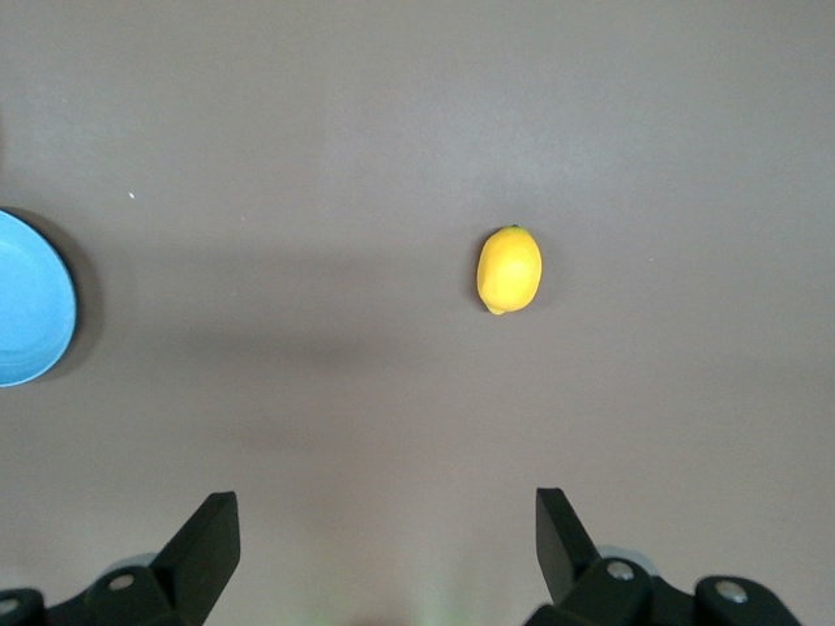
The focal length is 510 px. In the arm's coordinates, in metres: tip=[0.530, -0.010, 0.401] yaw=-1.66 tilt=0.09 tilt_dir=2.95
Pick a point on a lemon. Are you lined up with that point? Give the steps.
Lemon: pixel (509, 277)
Spot straight below the gripper: (410, 294)
Gap right in the picture ~ 0.099 m
Gap up in the picture ~ 0.025 m
Picture right, in the arm's axes = (cos(yaw), sin(yaw)) = (cos(-1.66), sin(-1.66)) = (-0.089, -0.996)
Picture up, in the arm's axes = (-sin(yaw), cos(yaw)) = (0.996, -0.089)
Move = gap right * picture right + gap up * picture up = 0.099 * (-0.089, -0.996) + 0.025 * (0.996, -0.089) = (0.016, -0.101) m
Target = tip + move = (0.530, -0.010) + (0.016, -0.101) = (0.546, -0.111) m
Length of the move = sqrt(0.016**2 + (-0.101)**2) = 0.102 m
Lined up (within 0.02 m)? 0.102 >= 0.02, so no
